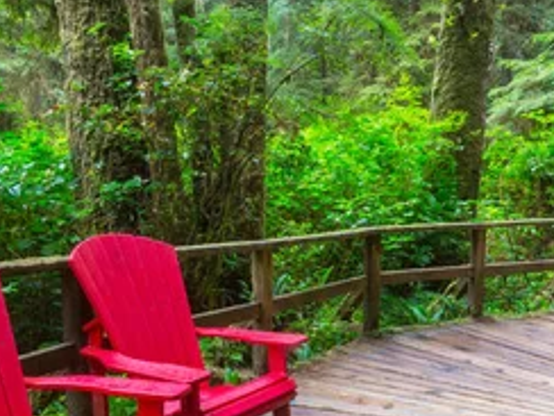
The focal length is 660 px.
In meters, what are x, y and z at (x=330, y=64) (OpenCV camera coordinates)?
(0.38, -1.04, 4.92)

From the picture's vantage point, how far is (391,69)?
5.86 meters

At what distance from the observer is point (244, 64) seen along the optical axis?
419 cm

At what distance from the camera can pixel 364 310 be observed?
4990 mm

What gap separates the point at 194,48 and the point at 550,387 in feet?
9.79

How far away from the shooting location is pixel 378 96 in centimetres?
978

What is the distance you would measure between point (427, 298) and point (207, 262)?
9.79ft

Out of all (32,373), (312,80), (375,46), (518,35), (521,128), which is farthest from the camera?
(518,35)

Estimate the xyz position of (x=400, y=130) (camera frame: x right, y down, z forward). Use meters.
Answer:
(1.33, -0.82, 7.28)

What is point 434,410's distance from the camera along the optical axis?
329cm

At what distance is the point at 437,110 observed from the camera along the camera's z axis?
697cm

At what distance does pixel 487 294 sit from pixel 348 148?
220cm

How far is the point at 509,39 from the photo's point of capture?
1379 cm

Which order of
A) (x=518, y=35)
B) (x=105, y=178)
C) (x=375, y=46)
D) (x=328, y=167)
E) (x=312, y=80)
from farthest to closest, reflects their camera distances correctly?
(x=518, y=35)
(x=312, y=80)
(x=328, y=167)
(x=375, y=46)
(x=105, y=178)

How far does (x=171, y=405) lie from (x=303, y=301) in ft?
6.98

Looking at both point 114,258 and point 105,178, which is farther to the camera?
point 105,178

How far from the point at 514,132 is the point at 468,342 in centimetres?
675

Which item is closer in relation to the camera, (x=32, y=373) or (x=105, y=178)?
(x=32, y=373)

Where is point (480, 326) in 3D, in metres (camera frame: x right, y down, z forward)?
(1.69, 1.00, 5.50)

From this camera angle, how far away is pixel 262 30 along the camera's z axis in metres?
4.27

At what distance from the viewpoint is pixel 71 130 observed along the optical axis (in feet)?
13.0

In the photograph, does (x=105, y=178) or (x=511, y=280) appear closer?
(x=105, y=178)

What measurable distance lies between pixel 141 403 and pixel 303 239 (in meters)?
2.31
